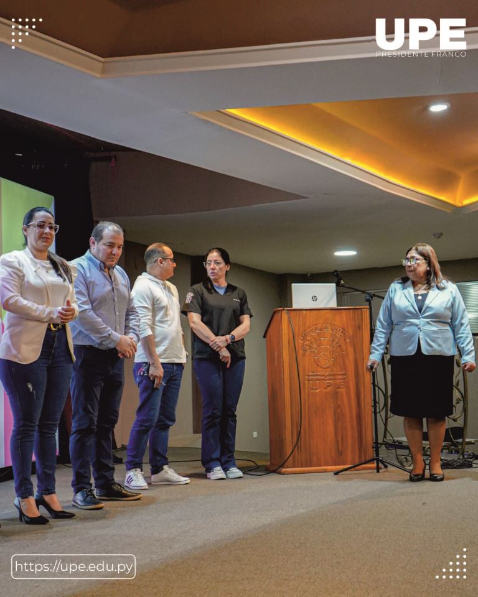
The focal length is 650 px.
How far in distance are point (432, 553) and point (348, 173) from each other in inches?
126

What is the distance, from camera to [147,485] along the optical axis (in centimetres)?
387

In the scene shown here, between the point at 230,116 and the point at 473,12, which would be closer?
the point at 473,12

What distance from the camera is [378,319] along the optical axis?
4172mm

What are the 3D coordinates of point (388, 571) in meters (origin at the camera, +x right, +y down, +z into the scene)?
(0.47, 0.85, 2.05)

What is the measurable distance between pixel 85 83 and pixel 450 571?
266 centimetres

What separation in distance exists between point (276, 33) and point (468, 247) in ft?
17.9

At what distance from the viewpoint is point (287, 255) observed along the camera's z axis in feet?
26.7

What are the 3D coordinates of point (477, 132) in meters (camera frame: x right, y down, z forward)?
(1.87, -1.30, 5.13)

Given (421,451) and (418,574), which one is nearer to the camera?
(418,574)

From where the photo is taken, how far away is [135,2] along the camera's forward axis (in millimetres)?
3021

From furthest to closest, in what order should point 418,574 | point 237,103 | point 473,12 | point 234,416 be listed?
point 234,416, point 237,103, point 473,12, point 418,574

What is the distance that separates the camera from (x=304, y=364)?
4.52 meters

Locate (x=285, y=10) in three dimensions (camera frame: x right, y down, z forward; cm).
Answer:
(21, -129, 292)

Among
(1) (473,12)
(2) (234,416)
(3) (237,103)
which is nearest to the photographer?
(1) (473,12)

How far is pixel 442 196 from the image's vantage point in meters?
5.99

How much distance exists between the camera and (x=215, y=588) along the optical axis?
188 cm

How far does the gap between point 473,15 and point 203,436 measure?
2.87m

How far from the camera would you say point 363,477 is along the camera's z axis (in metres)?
4.08

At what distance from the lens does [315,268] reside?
30.1ft

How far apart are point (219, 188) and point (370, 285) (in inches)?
161

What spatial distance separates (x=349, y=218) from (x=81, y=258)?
11.5 ft

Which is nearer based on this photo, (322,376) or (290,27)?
(290,27)
